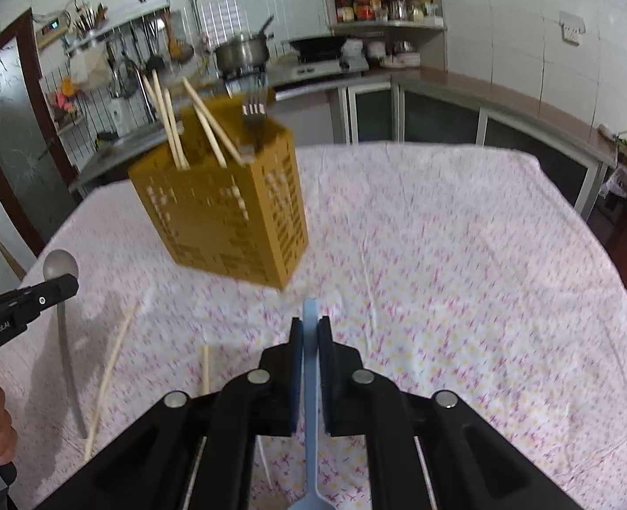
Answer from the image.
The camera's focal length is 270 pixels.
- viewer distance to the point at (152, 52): 857mm
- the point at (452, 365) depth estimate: 180mm
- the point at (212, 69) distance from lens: 1171mm
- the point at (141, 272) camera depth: 295mm
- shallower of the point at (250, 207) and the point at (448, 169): The point at (250, 207)
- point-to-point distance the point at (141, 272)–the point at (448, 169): 469mm
